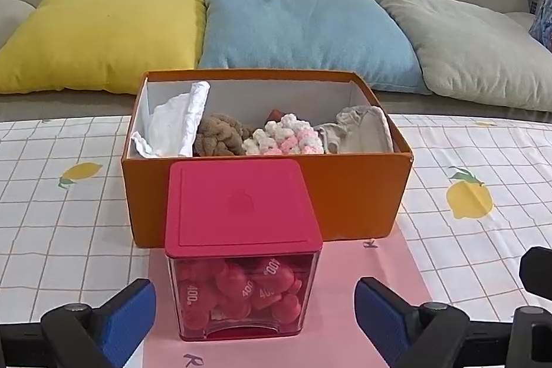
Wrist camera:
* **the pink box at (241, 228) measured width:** 0.116 m
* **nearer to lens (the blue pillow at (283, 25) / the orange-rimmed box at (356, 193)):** The orange-rimmed box
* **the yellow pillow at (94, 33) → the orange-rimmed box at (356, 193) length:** 0.552 m
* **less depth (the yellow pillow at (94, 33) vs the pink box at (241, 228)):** The pink box
